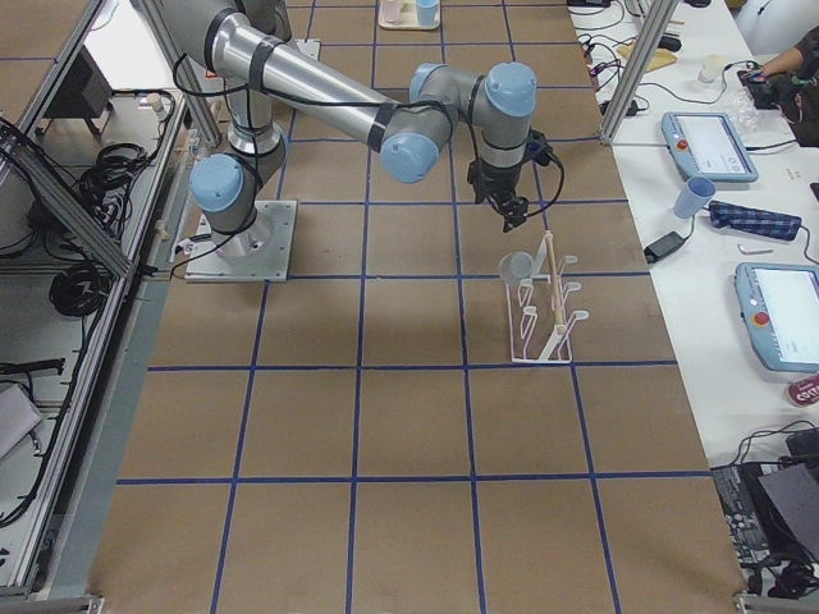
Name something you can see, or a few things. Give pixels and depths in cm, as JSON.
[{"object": "grey plastic cup", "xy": [516, 266], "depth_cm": 101.3}, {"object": "aluminium frame post", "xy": [653, 30], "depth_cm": 111.2}, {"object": "folded blue plaid umbrella", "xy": [742, 218], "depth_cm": 130.9}, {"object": "white wire cup rack", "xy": [540, 320], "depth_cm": 111.0}, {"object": "black laptop", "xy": [787, 493], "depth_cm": 88.1}, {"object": "red round tin", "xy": [803, 393], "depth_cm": 105.0}]
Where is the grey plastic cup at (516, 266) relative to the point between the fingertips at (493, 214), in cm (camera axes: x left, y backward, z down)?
-5.7, -4.1, 10.5
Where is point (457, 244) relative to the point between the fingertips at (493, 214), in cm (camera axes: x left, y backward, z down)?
4.8, -25.3, 3.4
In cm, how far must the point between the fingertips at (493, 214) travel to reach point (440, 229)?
29.1
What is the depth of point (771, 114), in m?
1.575
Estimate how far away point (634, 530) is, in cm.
89.2
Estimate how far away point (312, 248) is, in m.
1.225
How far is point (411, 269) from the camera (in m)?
1.188
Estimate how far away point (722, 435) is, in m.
1.055
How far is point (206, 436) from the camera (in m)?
0.986
